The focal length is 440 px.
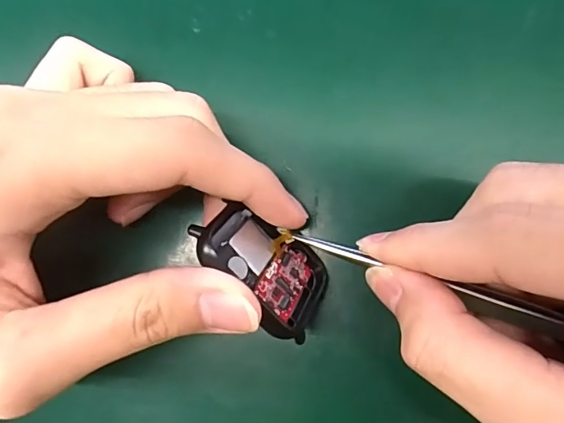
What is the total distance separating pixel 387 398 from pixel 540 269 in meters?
0.08

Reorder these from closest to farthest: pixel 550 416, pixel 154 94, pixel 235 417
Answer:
pixel 550 416
pixel 154 94
pixel 235 417

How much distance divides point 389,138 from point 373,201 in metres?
0.03

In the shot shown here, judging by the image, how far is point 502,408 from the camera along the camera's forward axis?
0.10m

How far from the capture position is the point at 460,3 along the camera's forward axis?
0.17 m

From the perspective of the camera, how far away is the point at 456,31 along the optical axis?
0.17 meters

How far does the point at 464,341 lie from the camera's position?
0.361ft

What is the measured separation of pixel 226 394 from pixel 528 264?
0.12 metres

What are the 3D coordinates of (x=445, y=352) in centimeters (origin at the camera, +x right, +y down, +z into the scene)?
(4.2, 3.6, 11.1)

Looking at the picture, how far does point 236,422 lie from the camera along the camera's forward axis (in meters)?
0.16

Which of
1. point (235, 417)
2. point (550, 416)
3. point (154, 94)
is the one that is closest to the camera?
point (550, 416)

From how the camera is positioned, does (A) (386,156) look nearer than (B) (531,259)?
No

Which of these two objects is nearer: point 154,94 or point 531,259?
point 531,259

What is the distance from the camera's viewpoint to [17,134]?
4.31 inches

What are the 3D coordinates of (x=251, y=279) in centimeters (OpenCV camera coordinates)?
(-0.9, 2.1, 13.6)

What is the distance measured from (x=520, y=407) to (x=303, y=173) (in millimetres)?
102

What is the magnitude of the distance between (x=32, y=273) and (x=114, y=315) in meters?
0.03

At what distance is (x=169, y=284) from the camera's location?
0.403 feet

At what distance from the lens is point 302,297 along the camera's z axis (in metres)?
0.15

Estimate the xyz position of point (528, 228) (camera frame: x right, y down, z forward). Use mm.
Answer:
(56, 4, 98)

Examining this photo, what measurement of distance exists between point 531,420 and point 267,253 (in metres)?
0.09

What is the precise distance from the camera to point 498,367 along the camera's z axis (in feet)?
0.35
